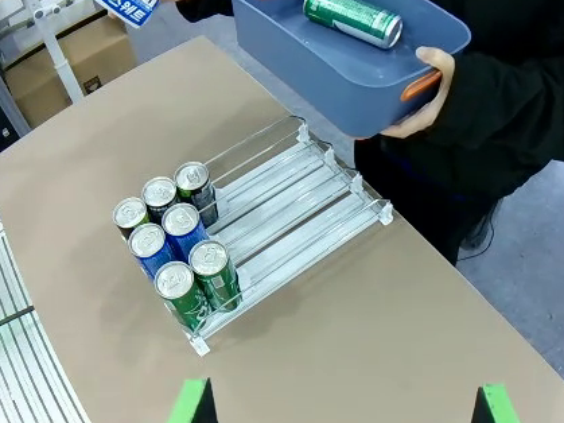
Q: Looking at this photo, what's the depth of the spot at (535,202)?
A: 181.1 centimeters
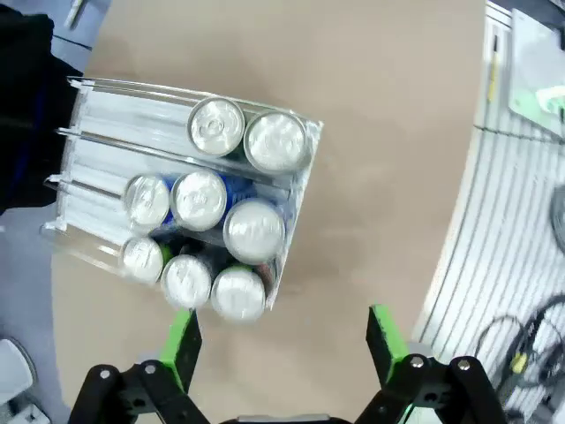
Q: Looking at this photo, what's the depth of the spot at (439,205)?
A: 38.1 centimeters
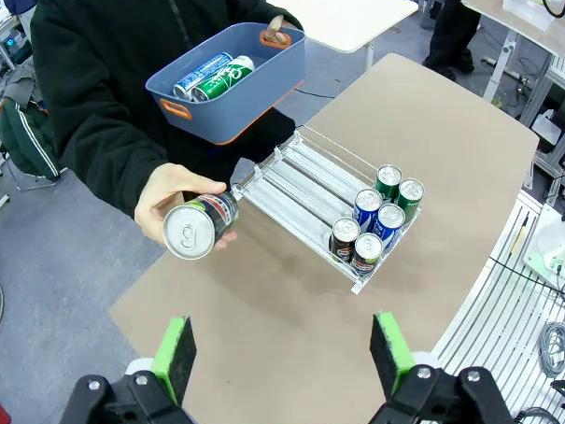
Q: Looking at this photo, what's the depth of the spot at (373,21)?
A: 117.7 centimeters
